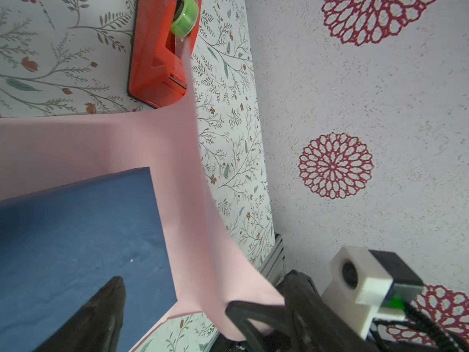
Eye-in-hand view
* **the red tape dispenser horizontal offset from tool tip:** Left: 41 mm
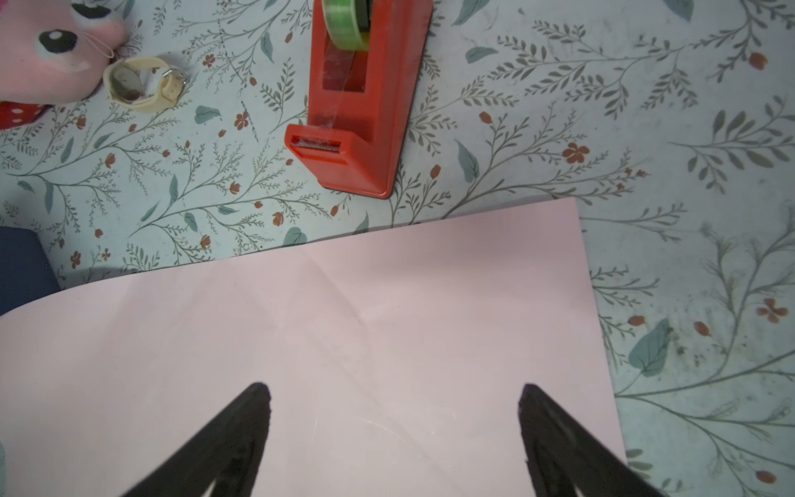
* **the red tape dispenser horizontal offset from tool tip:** Left: 14 mm
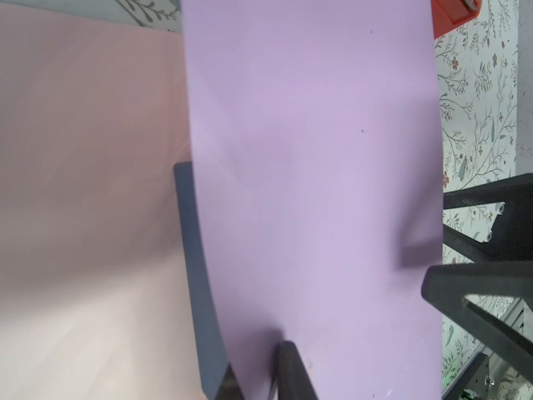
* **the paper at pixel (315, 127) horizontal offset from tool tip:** Right: 16 mm
